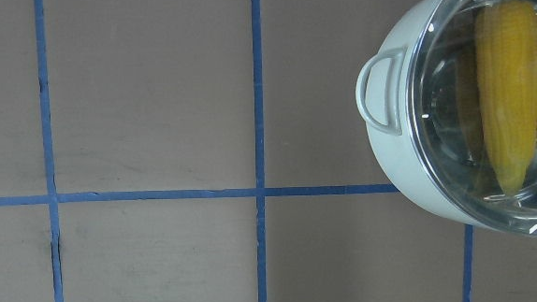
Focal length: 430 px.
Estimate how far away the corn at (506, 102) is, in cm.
39.9
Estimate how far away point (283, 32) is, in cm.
47.9
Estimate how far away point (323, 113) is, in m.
0.487
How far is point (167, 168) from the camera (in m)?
0.495
